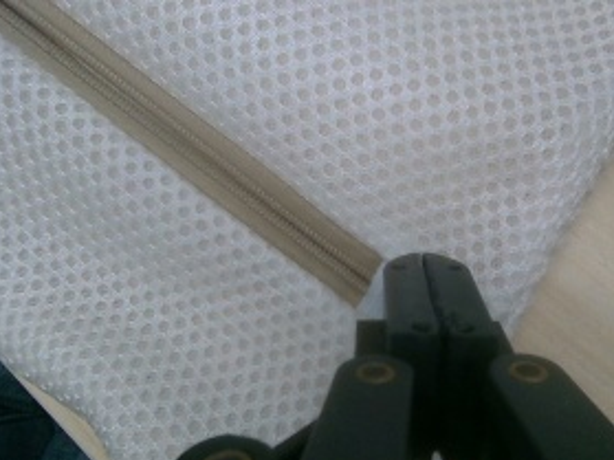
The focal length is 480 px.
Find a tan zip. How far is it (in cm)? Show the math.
Location: (150, 115)
Endpoints: (159, 156), (192, 112)
Span in pixels = √((192 − 159)² + (156 − 112)²) = 55 px
Actual span ≈ 1.4 cm
Distance = focal length × actual span / span in pixels = 480 × 1.4 / 55 = 12.2 cm
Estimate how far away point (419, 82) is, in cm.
11.5
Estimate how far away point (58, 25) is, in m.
0.13
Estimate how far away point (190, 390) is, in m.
0.10
